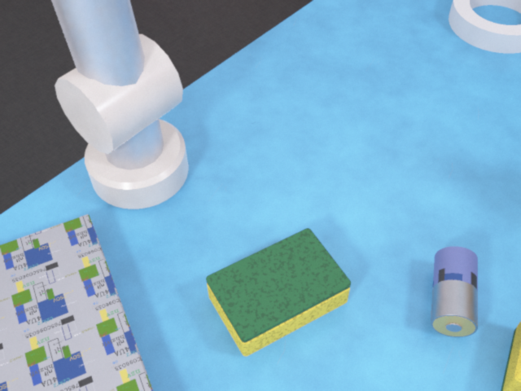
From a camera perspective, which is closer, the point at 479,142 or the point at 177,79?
the point at 177,79

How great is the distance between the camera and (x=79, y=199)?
0.542 metres

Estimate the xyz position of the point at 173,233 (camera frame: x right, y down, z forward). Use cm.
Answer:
(-7.5, 3.3, 51.6)

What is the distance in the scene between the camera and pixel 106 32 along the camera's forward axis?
1.366 ft

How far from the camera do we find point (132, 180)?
50.9 centimetres

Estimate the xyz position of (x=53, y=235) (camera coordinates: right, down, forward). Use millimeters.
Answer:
(-168, 33, 486)

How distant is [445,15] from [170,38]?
4.515 ft

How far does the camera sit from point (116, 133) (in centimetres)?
45.4

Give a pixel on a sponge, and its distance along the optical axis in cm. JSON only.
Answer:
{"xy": [278, 291], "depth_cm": 44.5}

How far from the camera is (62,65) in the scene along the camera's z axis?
73.82 inches

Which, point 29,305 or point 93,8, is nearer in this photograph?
point 93,8

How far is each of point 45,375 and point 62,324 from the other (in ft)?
0.125

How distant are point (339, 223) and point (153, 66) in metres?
0.204

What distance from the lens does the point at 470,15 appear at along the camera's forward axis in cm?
67.2

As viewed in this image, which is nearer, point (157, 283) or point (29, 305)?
point (29, 305)

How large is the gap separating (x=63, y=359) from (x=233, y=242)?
16.4 cm

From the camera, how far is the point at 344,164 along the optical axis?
22.19 inches

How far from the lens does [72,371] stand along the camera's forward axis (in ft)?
1.354
